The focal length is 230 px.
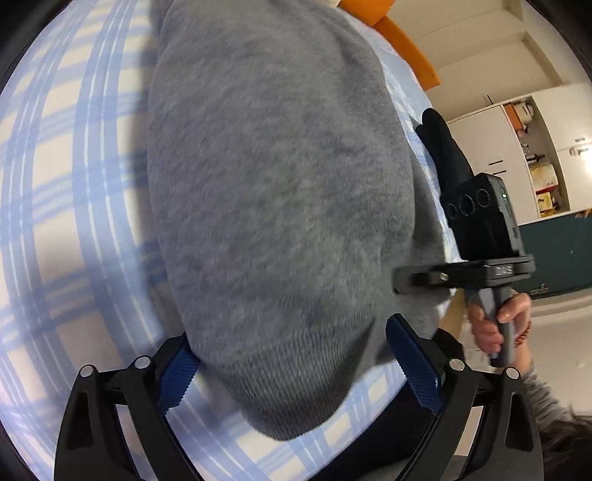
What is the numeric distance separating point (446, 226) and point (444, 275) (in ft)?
1.113

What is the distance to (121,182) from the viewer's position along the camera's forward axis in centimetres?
7.9

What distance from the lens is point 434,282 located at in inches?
5.26

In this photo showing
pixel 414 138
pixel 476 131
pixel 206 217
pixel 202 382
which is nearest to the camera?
pixel 206 217

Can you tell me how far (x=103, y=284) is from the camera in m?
0.068

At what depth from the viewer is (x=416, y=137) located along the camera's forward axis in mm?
387

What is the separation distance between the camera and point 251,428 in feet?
0.366

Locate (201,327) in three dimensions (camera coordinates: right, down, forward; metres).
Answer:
(-0.035, 0.026, 0.075)

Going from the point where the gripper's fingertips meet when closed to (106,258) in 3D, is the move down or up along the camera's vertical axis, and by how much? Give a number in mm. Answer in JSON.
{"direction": "up", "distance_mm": 34}

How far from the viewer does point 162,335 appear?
0.086m

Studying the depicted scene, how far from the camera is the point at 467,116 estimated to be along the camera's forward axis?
1195mm

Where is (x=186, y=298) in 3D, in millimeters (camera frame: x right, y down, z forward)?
(-41, 15, 75)

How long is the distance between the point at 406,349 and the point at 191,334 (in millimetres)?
86

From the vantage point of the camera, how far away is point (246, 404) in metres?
0.081

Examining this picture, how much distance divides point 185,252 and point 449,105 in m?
2.673

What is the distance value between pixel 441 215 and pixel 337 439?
0.404 metres

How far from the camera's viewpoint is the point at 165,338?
3.40 inches

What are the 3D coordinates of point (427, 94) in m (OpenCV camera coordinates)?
(1.383, -1.738, 1.699)

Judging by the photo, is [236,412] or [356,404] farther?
[356,404]

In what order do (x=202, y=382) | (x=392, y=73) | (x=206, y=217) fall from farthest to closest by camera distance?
(x=392, y=73), (x=202, y=382), (x=206, y=217)

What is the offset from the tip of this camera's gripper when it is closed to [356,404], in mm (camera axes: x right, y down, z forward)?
(52, 96, 37)

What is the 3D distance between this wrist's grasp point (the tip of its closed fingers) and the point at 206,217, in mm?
82

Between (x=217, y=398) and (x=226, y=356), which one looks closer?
(x=226, y=356)

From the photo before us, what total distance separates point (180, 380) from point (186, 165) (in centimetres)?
8.1

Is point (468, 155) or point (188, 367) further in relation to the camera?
point (468, 155)

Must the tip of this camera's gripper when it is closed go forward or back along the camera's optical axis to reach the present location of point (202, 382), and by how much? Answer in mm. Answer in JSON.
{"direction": "back", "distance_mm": 39}
